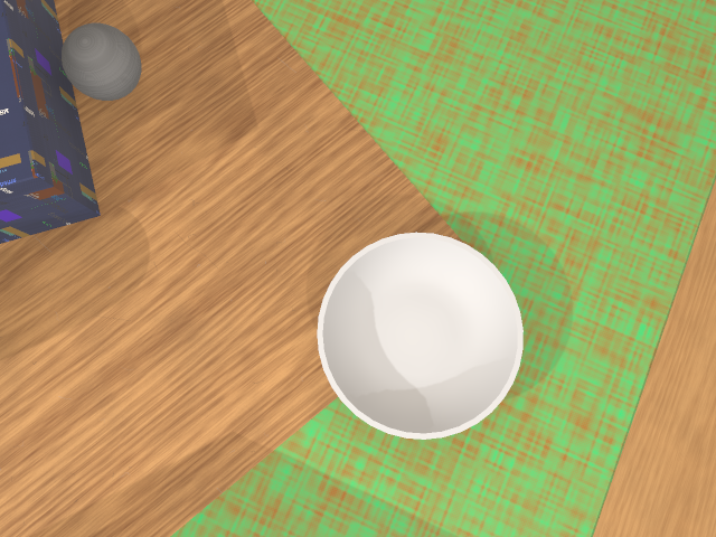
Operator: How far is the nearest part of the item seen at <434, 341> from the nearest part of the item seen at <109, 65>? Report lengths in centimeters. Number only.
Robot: 17
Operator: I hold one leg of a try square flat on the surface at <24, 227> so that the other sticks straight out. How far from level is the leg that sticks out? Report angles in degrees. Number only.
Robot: 0
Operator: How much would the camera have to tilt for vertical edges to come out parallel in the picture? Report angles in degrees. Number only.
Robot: 79
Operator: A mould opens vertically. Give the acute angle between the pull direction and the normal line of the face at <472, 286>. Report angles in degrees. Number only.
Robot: 40
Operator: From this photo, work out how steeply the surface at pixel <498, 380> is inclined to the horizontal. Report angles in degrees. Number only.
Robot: 55
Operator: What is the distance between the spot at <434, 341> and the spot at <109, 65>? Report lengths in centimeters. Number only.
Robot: 24
